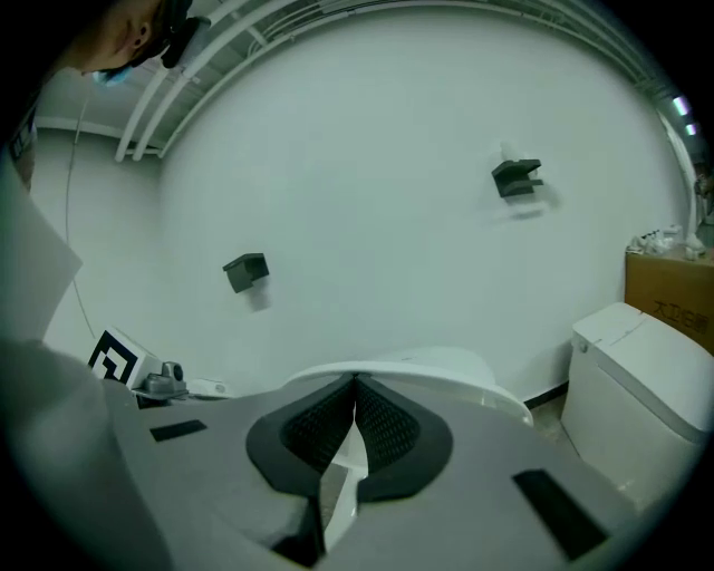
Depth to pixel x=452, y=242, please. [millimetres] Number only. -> 517
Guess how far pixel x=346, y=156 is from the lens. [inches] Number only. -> 21.4
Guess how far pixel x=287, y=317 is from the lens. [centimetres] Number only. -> 72.2
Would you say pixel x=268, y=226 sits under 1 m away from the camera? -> yes
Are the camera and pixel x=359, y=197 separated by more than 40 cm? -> yes
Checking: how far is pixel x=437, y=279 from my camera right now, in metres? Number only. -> 0.548
